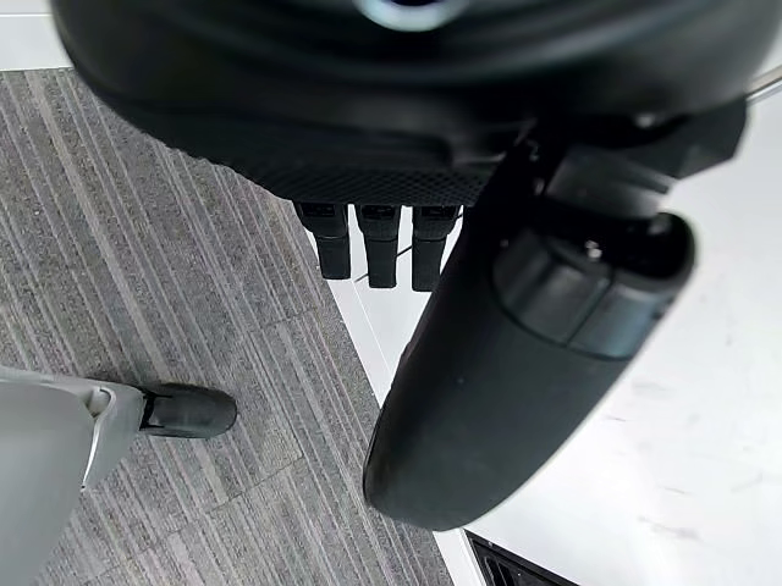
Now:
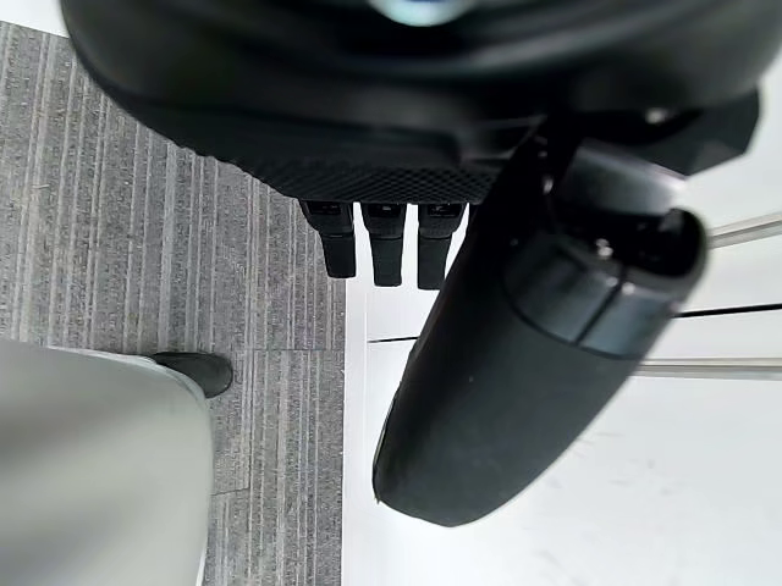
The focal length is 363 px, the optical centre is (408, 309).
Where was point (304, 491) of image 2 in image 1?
[354, 438]
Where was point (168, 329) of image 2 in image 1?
[154, 343]
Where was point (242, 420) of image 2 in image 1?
[269, 400]
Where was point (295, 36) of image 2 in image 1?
on the gripper
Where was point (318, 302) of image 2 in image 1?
[289, 264]
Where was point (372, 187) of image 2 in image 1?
on the gripper
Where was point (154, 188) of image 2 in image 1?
[68, 208]
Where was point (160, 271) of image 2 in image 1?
[118, 290]
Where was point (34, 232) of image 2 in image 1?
out of view
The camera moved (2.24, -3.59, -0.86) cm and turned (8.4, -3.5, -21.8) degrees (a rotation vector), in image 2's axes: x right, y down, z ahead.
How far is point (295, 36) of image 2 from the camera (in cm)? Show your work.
Same point in image 1: it moves with the camera, so can't triangulate
Depth by eye ≈ 4.0 cm
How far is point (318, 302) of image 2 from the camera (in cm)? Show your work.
Same point in image 1: (289, 264)
Lens distortion: small
Without the rotation = (289, 264) rotated by (-8.4, 3.5, 21.8) degrees = (329, 281)
Shift in y = 281 − 302 = -21 px
Pixels from centre = 281 − 309 = -28 px
Depth = (focal length × move down − pixels from centre × move ahead) / shift = (363 × (-3.59) − (-28) × (-0.86)) / (-21) = (-1303.17 − 24.08) / (-21) = -1327.25 / (-21) = 63.2 cm
